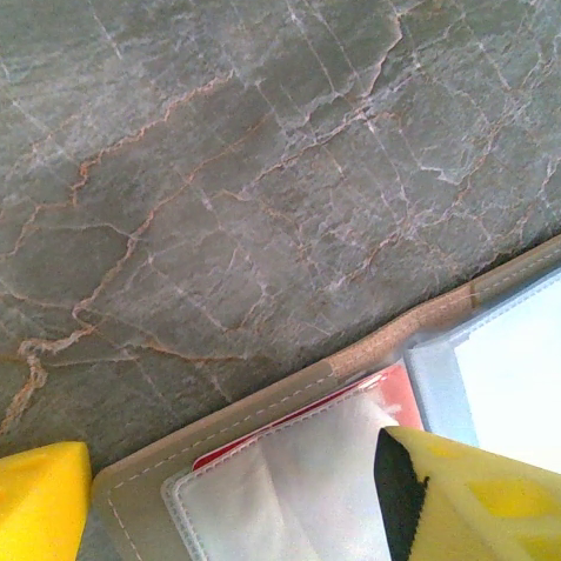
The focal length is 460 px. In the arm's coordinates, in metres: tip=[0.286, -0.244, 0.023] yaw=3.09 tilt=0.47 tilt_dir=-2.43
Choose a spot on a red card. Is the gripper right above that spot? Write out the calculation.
Red card: pixel (399, 391)
Going straight down, the gripper lands at: (219, 434)
Error right in the image ≈ 0.045 m
Error up in the image ≈ 0.005 m
Image right, in the arm's axes = (cos(yaw), sin(yaw)) = (cos(3.09), sin(3.09)) = (-0.999, 0.052)
Image up, in the arm's axes = (-sin(yaw), cos(yaw)) = (-0.052, -0.999)
Move = error right * image right + error up * image up = 0.045 * (-0.999, 0.052) + 0.005 * (-0.052, -0.999) = (-0.045, -0.003) m
New position = tip + move = (0.286, -0.244) + (-0.045, -0.003) = (0.241, -0.247) m
Distance to move = sqrt((-0.045)^2 + (-0.003)^2) = 0.045 m
Lined up (within 0.02 m)? 0.045 >= 0.02, so no
